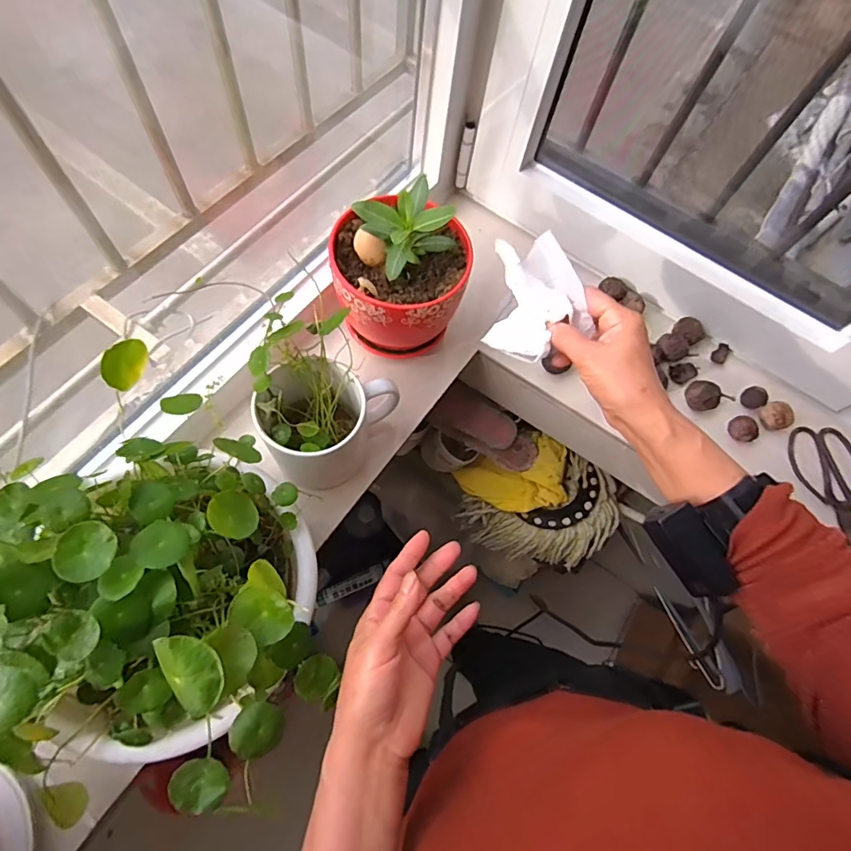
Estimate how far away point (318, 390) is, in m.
0.440
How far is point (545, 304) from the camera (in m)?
0.390
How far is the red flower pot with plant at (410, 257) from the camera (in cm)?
53.1
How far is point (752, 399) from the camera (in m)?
0.591
